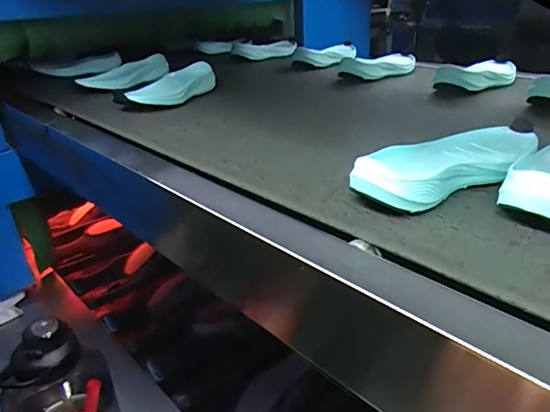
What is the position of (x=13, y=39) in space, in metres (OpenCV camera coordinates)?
(-0.458, -0.292, 0.829)

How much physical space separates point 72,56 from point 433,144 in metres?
0.89

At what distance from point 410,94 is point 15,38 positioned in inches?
27.75

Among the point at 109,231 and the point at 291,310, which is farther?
the point at 109,231

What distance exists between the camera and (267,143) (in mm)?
583

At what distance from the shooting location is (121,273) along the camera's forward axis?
1203mm

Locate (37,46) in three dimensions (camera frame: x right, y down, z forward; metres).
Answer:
(-0.457, -0.308, 0.907)

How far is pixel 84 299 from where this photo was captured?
118.8cm

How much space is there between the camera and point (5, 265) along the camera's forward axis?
4.044 feet

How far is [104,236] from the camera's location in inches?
52.24

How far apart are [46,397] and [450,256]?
0.61 metres

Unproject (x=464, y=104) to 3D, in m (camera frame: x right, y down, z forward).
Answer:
(0.311, -0.166, 0.736)

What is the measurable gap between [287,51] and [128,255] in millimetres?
714

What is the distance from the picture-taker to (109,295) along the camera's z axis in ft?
3.94

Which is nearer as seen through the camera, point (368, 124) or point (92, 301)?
point (368, 124)

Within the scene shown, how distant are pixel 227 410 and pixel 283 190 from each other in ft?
1.63

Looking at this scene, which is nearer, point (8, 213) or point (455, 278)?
point (455, 278)

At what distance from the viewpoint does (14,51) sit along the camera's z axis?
2.861 ft

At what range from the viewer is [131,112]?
0.76 meters

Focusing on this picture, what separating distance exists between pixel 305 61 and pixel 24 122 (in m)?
0.60

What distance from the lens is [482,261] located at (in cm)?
32.4

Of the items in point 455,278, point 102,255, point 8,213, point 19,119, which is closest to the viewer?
point 455,278

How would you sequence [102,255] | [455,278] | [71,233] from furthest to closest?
[71,233] > [102,255] > [455,278]
